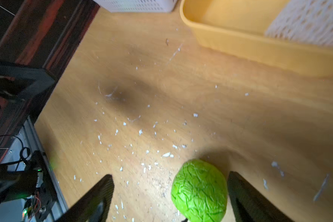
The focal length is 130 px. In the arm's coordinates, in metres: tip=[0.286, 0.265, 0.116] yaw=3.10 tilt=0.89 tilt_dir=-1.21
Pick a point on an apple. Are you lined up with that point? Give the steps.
Apple: at (199, 191)
Where the gripper would land if lowered straight down: (192, 170)
Offset right in the picture ≈ 0.010 m
Offset up in the picture ≈ -0.018 m
Picture right, in the arm's axes = (cos(yaw), sin(yaw)) = (cos(3.10), sin(3.10)) = (-0.999, 0.042)
Picture up, in the arm's axes = (-sin(yaw), cos(yaw)) = (-0.042, -0.999)
Move = offset right × picture right + offset up × picture up = 0.010 × (-0.999, 0.042) + (-0.018) × (-0.042, -0.999) = (-0.009, 0.018) m
Target = tip + move = (0.286, 0.265) + (-0.009, 0.018) = (0.277, 0.283) m
Distance to move = √((-0.009)² + 0.018²) = 0.02012 m
Lined up (within 0.02 m)? 0.02012 ≥ 0.02, so no
